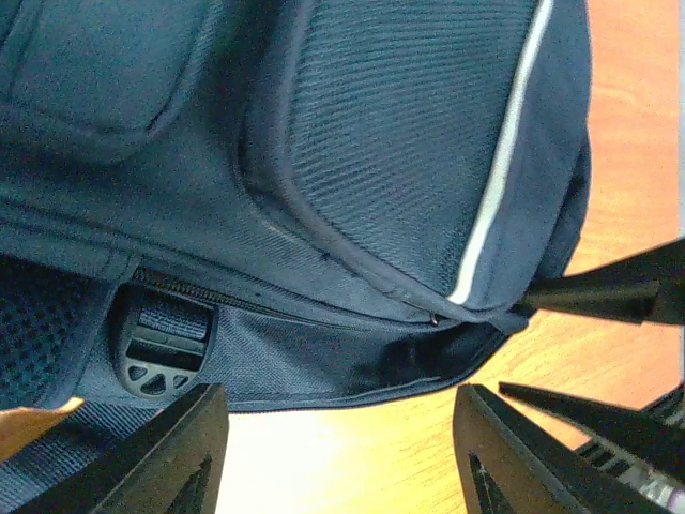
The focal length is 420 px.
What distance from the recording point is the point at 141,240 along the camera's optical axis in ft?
0.370

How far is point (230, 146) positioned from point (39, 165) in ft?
0.150

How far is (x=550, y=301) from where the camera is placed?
0.198 meters

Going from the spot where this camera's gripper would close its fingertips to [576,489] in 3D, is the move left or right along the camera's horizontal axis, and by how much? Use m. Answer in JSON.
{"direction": "right", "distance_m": 0.030}

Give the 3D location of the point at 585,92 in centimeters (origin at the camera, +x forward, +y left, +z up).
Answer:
(21.8, -13.0, 8.8)

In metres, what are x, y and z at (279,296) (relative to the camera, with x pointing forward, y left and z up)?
(0.148, 0.021, -0.013)

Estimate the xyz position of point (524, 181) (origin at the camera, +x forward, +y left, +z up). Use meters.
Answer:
(0.186, -0.083, 0.035)

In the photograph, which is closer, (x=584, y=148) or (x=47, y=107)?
(x=47, y=107)

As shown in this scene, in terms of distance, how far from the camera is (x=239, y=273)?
13.5cm

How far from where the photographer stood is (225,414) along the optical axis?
9.3 centimetres

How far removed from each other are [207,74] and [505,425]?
109mm

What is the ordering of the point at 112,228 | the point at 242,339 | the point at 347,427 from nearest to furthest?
1. the point at 112,228
2. the point at 242,339
3. the point at 347,427

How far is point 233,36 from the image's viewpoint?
0.113 metres

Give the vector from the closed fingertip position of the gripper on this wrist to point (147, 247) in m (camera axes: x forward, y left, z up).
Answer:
(0.019, 0.053, 0.037)

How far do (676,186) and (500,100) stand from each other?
1.558 ft

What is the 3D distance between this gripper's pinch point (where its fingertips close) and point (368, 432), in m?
0.164

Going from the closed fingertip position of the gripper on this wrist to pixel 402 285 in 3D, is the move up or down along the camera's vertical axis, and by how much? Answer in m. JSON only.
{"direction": "up", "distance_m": 0.026}

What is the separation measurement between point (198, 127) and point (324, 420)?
0.171m

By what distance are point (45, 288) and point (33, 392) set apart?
1.17 inches

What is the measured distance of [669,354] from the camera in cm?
49.2

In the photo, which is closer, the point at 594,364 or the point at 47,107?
the point at 47,107

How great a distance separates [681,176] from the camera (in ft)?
1.652

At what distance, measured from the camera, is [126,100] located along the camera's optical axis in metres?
0.101

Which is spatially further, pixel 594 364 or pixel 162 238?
pixel 594 364

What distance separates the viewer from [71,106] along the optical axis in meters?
0.095

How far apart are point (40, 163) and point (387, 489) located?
246 millimetres

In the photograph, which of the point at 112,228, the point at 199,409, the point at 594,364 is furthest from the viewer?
the point at 594,364
